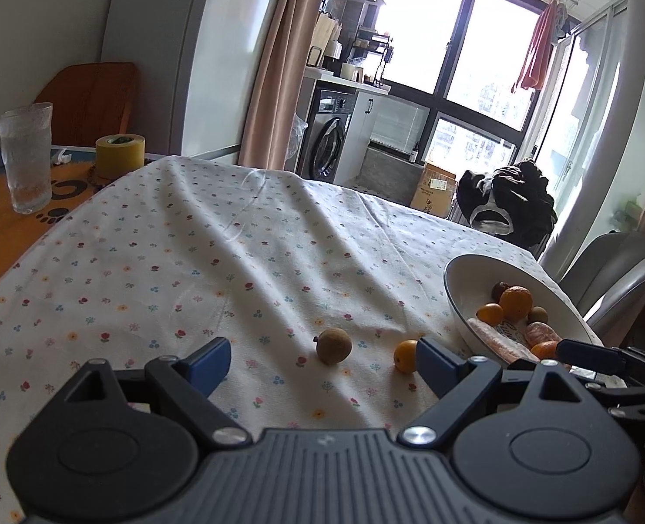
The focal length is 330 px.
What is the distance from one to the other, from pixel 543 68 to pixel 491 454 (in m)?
2.311

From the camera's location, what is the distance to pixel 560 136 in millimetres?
1496

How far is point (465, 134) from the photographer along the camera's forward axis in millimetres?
2455

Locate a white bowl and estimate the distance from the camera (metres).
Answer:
(459, 274), 0.328 metres

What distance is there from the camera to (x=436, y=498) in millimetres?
41

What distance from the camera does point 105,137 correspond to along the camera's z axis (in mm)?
388

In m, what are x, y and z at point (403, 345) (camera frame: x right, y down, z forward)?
(0.061, 0.063, 0.233)

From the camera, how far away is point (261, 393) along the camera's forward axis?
192 millimetres

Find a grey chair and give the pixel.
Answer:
(612,274)

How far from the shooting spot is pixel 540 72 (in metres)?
1.424

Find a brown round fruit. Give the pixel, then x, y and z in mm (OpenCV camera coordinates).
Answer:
(333,346), at (7, 58, 217)

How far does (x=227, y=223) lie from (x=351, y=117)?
1948mm

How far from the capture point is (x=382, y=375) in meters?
0.228

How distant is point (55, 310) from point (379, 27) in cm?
308.9

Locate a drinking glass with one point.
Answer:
(25, 158)

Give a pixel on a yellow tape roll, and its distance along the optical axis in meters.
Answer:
[120,156], 0.377 meters

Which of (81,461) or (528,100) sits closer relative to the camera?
(81,461)

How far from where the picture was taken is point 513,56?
6.266 feet

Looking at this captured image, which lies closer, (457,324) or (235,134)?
(457,324)

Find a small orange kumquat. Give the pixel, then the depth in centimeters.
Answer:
[405,354], 22.8 centimeters

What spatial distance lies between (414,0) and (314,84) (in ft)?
5.770

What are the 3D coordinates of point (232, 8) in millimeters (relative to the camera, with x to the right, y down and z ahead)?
(-277, -776, 738)

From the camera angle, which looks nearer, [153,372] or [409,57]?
[153,372]
